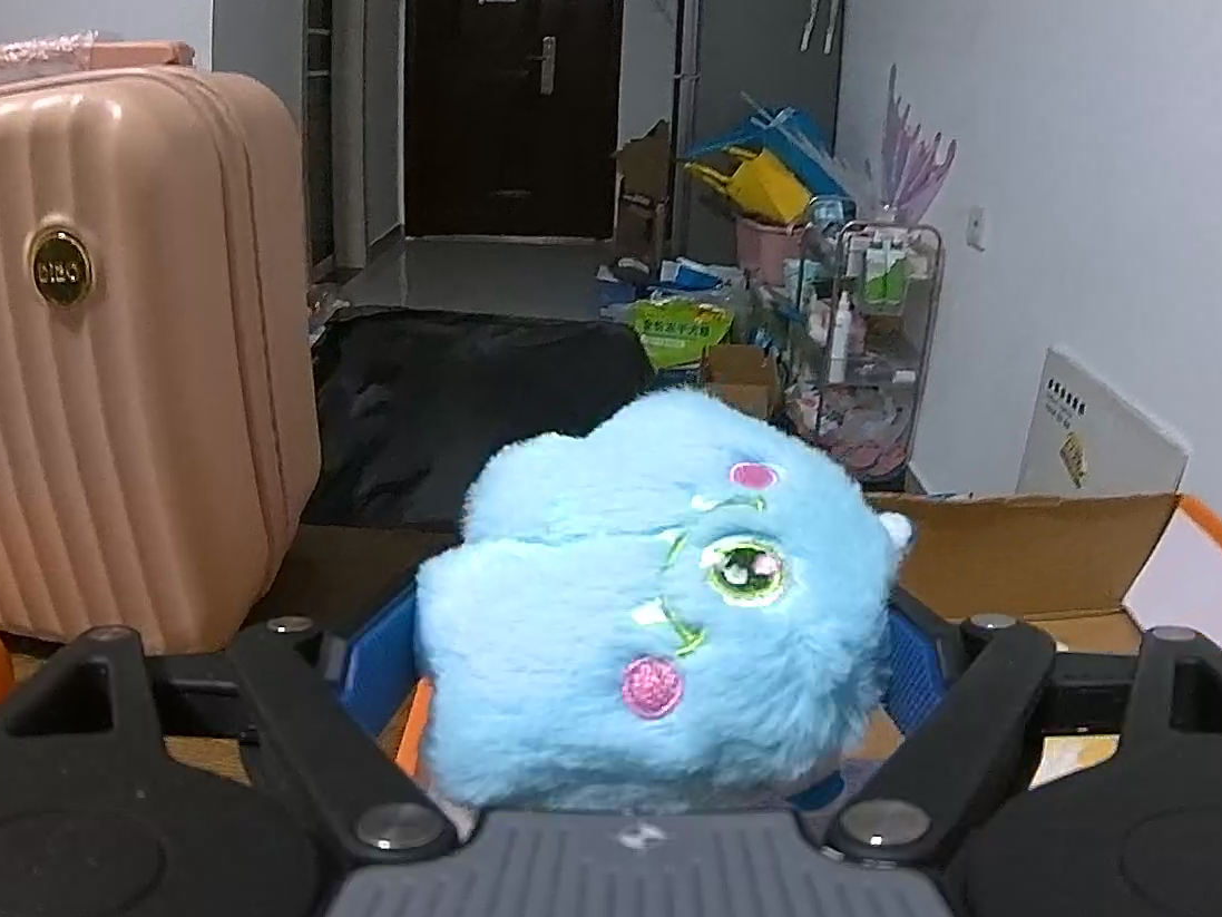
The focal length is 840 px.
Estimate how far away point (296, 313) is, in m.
0.357
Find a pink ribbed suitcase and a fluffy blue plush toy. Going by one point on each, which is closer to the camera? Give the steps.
Pink ribbed suitcase: pixel (39, 396), depth ≈ 24.0 cm
Fluffy blue plush toy: pixel (652, 622), depth ≈ 11.5 cm
Depths: 11.5 < 24.0
Answer: fluffy blue plush toy
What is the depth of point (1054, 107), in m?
1.306
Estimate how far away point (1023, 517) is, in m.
0.346
